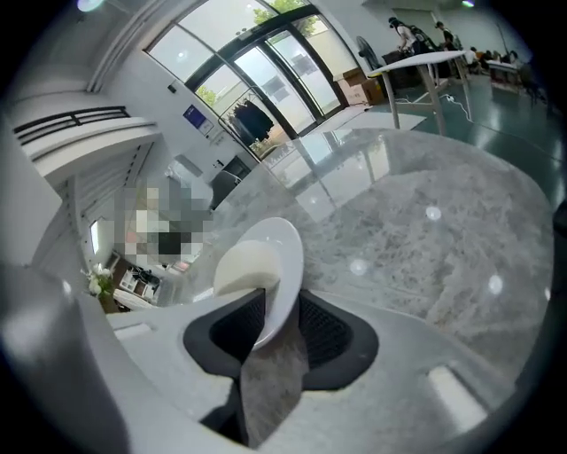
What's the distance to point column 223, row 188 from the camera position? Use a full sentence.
The z-distance from the camera to point column 223, row 188 is 1.45 metres.
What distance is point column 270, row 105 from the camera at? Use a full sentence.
Measured from the camera, point column 270, row 105 is 2.31 metres away.
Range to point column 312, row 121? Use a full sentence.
Point column 312, row 121 appears at a camera distance of 2.62 metres.
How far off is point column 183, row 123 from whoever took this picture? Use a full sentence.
Relative to the camera, point column 183, row 123 sits at a depth of 1.97 metres.
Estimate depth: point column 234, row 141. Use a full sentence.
The distance between the lens and point column 234, row 141 is 2.42 metres.
